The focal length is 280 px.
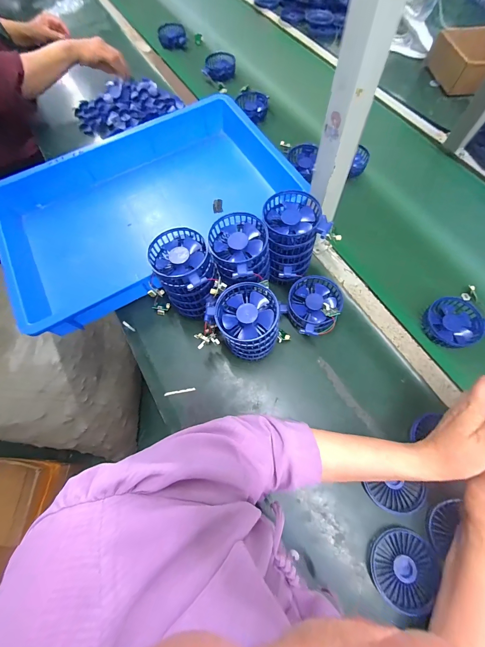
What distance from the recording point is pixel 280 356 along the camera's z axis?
49.8 cm

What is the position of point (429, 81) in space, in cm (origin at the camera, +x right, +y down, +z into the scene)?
(52.2, -67.7, 77.4)

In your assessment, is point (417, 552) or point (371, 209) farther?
point (371, 209)

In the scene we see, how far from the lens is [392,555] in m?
0.38

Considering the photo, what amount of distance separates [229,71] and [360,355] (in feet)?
2.88

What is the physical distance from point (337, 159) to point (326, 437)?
1.267 feet

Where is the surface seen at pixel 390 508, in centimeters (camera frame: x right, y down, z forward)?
(21.0, 26.3, 39.4)

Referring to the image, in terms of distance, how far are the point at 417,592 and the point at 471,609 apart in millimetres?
76

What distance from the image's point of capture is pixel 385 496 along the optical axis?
399 mm

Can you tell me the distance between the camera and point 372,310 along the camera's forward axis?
0.50 meters

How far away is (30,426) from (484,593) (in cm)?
104.5

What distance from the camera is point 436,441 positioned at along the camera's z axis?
319mm

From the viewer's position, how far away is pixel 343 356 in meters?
0.48

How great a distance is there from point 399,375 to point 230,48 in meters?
1.07

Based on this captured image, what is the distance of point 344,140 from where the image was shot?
0.38 metres

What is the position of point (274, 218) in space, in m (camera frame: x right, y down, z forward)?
(0.049, -0.165, 0.434)

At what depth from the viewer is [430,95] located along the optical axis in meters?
0.77

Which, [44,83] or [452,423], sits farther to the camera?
[44,83]

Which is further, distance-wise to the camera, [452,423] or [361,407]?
[361,407]

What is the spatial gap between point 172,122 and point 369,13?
1.678 ft

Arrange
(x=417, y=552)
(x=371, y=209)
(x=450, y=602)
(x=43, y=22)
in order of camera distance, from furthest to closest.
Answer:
(x=43, y=22) → (x=371, y=209) → (x=417, y=552) → (x=450, y=602)

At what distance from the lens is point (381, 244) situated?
2.194 ft

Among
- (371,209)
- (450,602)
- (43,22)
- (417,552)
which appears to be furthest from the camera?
(43,22)
